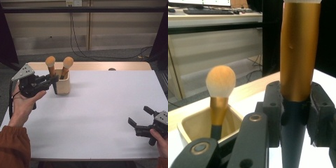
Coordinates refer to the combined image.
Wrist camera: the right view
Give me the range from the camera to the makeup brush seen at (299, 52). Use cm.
The camera is 7cm from the makeup brush seen at (299, 52).
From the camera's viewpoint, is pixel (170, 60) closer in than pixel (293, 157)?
No.
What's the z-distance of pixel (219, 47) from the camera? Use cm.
Its depth is about 157cm.
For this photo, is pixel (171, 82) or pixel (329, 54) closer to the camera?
That's pixel (329, 54).
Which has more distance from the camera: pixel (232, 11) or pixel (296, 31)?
Pixel (232, 11) is farther.
